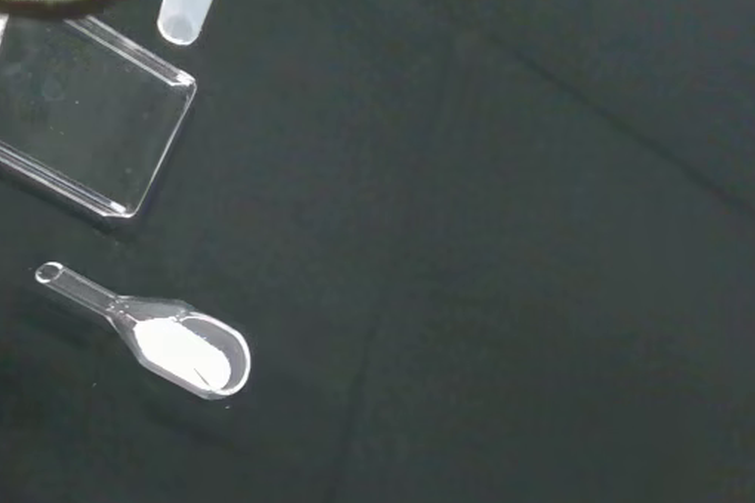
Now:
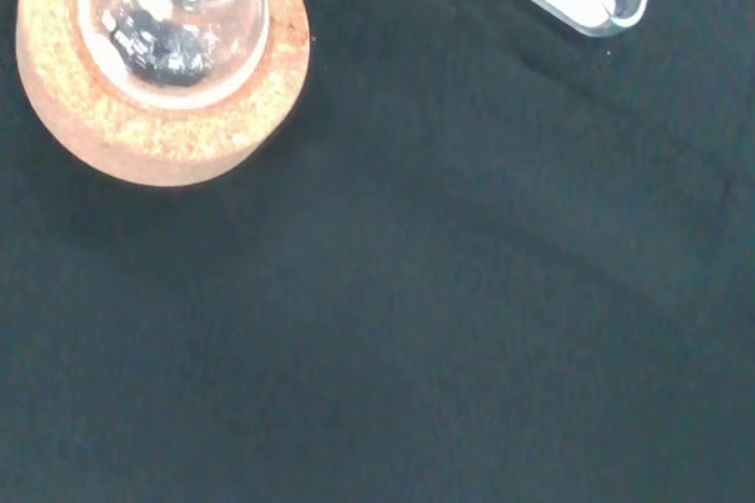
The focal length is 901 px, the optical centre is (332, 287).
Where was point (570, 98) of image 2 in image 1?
[194, 443]
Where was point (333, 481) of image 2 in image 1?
out of view
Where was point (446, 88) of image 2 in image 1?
[85, 446]
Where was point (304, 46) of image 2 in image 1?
out of view
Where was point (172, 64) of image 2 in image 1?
out of view
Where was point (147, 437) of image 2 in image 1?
out of view
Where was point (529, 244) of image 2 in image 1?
out of view
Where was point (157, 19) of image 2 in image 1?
out of view
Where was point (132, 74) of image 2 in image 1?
out of view
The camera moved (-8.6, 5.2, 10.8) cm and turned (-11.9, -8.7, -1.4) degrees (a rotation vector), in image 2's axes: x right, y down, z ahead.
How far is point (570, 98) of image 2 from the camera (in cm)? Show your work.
Match in image 1: (194, 443)
Lens distortion: small
With the camera's turn undone = (194, 443) rotated by (11.9, 8.7, 1.4) degrees = (332, 252)
Parallax in x = 332 - 570 = -238 px
Pixels from centre = 332 - 332 = 0 px
Depth = (focal length * move right - pixels from centre * move ahead) / parallax = (901 * (-8.6) - 0 * 10.8) / (-238) = (-7748.6 - 0) / (-238) = -7748.6 / (-238) = 32.6 cm
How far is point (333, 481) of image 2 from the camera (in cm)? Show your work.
Match in image 1: out of view, so can't triangulate
Depth by eye ~ 27.8 cm
